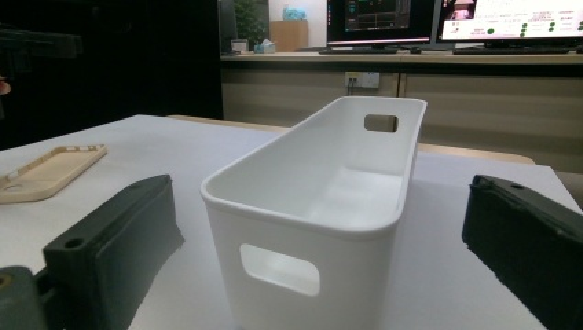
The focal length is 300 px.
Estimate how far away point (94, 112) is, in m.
1.43
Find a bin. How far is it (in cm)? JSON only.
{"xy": [323, 206], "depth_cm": 31.2}
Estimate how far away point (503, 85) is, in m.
1.29
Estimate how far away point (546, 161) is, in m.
1.33
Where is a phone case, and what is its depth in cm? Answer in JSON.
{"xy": [48, 169], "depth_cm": 42.8}
